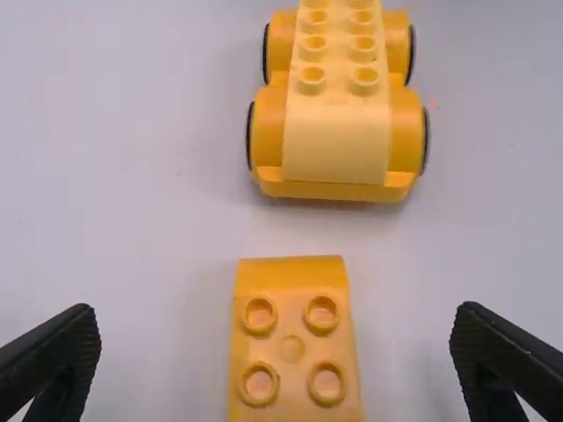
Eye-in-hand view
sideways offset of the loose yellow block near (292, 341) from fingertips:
0.4 centimeters to the right.
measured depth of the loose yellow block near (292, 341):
10.1 centimeters.
